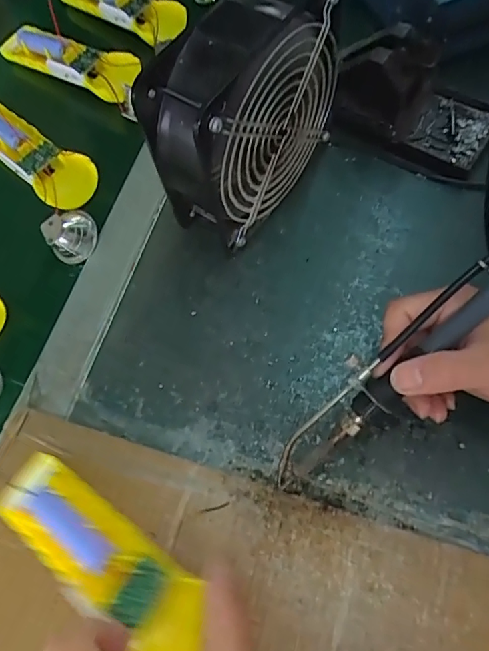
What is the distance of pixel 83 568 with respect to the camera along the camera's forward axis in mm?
279

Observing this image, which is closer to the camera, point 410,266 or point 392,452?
point 392,452

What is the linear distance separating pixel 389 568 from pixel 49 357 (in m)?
0.265

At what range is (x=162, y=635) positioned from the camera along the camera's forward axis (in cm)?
26.3

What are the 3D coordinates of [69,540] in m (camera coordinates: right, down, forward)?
(-0.096, 0.119, 0.286)

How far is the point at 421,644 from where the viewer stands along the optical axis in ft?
0.937

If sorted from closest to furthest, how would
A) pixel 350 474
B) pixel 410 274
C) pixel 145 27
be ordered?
pixel 350 474
pixel 410 274
pixel 145 27

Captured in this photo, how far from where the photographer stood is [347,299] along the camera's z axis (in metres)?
0.376

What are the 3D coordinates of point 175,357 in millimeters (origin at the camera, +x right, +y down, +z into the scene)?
(-50, 23, 369)

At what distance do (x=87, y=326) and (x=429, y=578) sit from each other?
27.6cm

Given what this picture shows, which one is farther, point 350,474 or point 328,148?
point 328,148

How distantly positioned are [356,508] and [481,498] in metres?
0.077

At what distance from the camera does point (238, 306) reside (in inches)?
14.91

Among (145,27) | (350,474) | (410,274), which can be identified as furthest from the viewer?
(145,27)

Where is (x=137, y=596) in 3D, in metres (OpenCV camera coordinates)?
(-0.055, 0.140, 0.268)

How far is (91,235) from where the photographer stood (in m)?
0.391

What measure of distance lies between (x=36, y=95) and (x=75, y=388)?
29.7 centimetres

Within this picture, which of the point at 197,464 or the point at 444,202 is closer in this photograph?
the point at 197,464

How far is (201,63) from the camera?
26.9 centimetres

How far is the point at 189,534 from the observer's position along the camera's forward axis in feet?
1.043

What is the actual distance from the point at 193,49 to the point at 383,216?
199mm

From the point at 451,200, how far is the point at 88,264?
0.946ft

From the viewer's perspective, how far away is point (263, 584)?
0.305 metres
